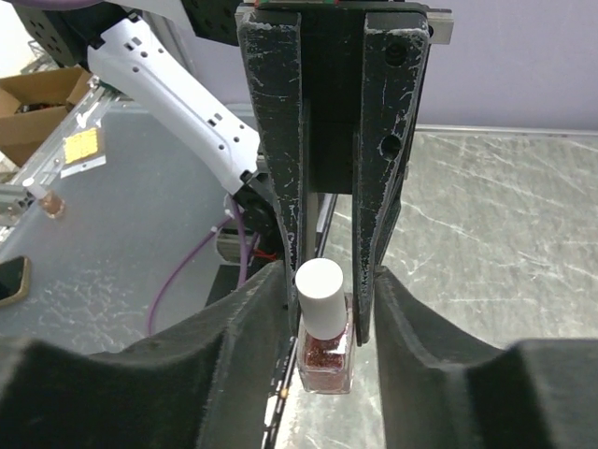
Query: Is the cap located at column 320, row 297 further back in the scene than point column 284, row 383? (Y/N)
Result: N
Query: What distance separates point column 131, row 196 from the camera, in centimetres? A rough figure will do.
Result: Around 69 cm
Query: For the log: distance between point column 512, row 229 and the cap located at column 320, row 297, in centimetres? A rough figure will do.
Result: Around 47 cm
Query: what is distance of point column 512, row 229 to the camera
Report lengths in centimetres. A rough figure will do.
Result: Around 51 cm
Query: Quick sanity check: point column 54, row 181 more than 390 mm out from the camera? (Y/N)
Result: Y
